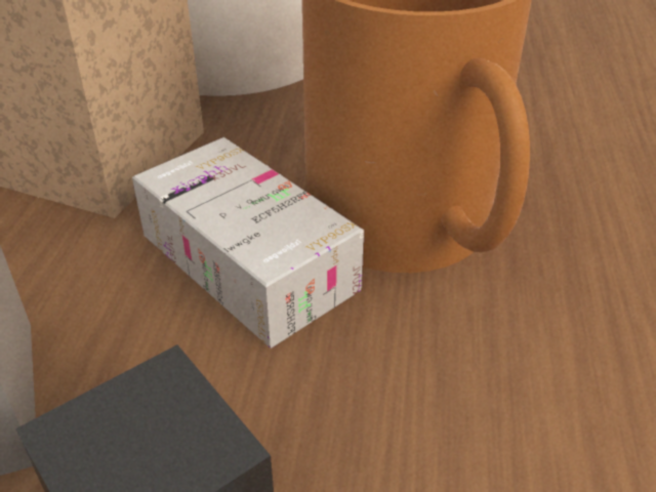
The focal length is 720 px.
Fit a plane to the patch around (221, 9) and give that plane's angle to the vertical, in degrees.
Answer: 8
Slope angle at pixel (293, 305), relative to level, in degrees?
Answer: 90
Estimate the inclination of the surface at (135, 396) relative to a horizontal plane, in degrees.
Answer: 0
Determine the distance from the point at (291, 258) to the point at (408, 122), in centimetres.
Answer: 6.6
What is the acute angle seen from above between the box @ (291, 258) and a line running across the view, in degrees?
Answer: 48
